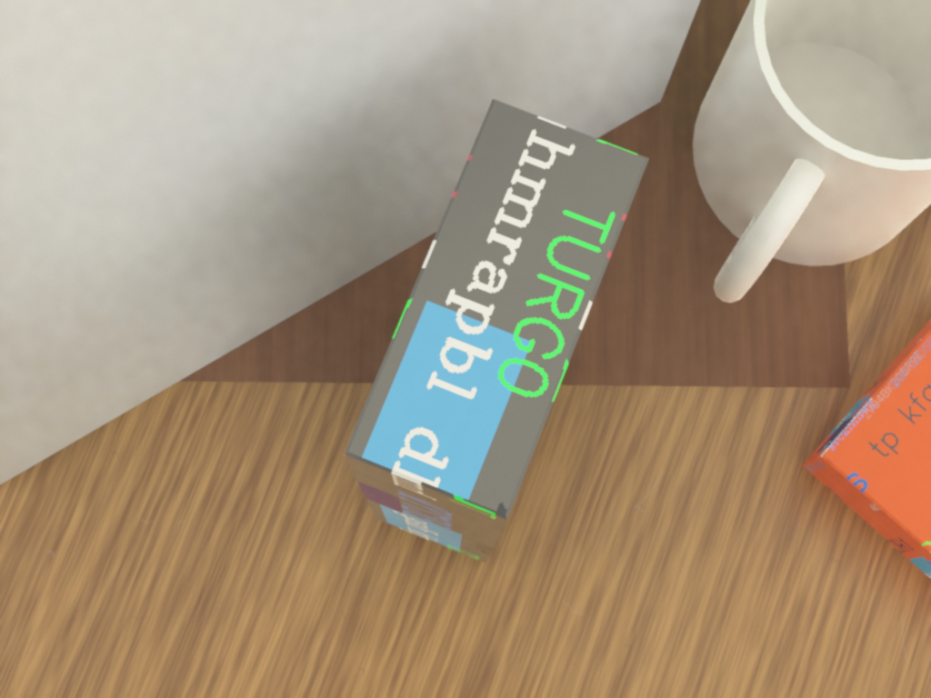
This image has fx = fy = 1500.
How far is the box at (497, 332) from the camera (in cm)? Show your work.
Actual span ~ 3.9 cm
Opposite edges: (409, 297), (569, 361)
Span in pixels = sqrt((569 - 409)**2 + (361 - 297)**2) = 172 px
Depth = focal length * actual span / span in pixels = 1500 * 3.9 / 172 = 34.0 cm
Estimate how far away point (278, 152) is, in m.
0.367
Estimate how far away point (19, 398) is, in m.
0.428
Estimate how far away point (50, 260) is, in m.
0.347
